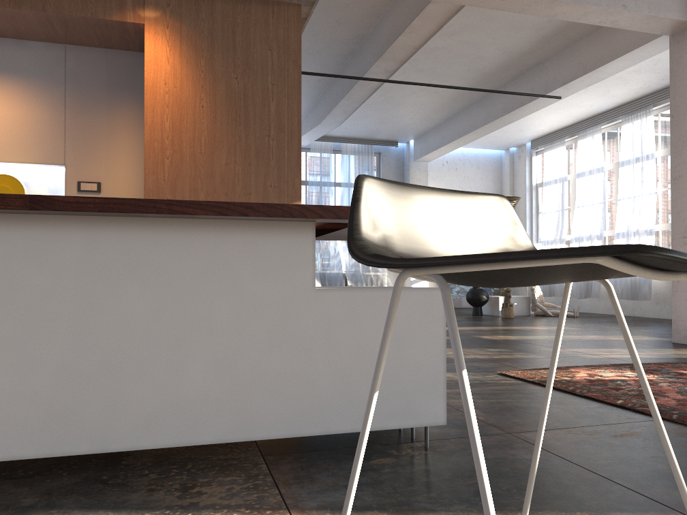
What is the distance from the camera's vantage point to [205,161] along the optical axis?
4257 mm

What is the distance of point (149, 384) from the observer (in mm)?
2115

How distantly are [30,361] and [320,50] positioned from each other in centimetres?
748

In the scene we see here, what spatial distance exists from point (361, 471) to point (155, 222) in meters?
1.15

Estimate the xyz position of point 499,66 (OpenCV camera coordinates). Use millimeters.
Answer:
(2389, -2934, 9232)

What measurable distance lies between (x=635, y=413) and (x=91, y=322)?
260cm

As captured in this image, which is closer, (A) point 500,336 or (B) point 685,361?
(B) point 685,361

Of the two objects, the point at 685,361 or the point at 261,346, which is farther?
the point at 685,361

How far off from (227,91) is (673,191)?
16.2ft

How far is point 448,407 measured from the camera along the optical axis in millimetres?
3222

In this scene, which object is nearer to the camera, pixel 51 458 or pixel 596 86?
pixel 51 458

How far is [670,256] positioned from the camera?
462 mm

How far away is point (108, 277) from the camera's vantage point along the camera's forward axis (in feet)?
6.87

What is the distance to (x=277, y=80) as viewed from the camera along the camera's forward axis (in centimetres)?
441

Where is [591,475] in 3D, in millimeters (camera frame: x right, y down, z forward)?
(874, 769, 2072)

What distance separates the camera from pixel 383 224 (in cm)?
77

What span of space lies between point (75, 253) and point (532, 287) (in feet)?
33.9

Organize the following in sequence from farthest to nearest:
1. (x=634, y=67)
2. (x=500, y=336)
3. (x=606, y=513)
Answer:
(x=634, y=67) → (x=500, y=336) → (x=606, y=513)

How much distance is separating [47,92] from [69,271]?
303 cm

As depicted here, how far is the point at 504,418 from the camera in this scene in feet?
9.69

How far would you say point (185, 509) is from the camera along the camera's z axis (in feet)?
5.99

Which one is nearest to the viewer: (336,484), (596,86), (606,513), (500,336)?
(606,513)

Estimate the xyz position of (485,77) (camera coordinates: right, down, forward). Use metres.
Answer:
(2.30, -2.91, 9.76)
